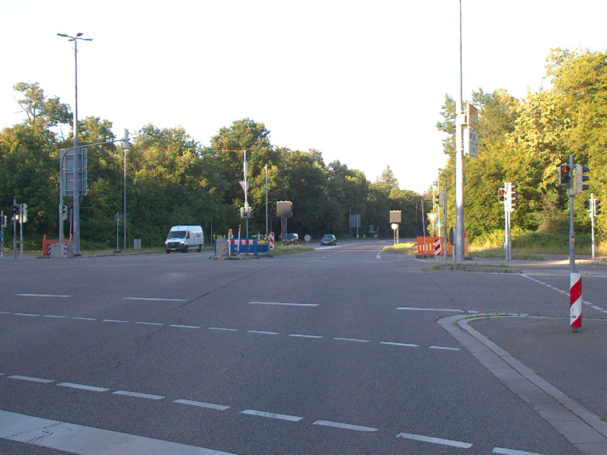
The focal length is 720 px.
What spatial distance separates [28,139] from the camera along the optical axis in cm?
7999

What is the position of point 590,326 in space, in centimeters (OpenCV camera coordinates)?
(430, 141, 1054)

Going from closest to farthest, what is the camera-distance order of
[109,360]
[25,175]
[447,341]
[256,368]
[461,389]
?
[461,389] < [256,368] < [109,360] < [447,341] < [25,175]

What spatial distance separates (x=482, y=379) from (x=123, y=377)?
11.9 ft

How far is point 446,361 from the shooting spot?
26.4 ft

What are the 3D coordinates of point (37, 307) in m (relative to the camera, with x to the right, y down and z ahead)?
(-5.18, 1.49, 14.43)

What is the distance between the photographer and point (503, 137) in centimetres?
7392

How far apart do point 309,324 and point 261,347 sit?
2096 mm

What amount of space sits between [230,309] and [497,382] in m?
7.14

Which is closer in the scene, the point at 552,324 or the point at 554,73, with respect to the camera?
the point at 552,324

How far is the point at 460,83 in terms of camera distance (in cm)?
3367

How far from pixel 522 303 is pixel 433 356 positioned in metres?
5.92

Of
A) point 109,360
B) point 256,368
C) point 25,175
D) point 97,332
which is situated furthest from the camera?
point 25,175

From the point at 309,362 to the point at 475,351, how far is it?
2153mm

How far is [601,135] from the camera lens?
163ft

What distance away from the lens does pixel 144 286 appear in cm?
1896

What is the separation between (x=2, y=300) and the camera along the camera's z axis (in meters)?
15.9

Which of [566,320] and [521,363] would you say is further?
[566,320]

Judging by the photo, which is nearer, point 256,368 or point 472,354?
point 256,368

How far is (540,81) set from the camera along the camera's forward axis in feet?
224

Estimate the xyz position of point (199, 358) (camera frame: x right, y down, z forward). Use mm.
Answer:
(-1213, 1456, 8507)

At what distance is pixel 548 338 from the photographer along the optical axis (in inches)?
374

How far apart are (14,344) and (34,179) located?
2399 inches
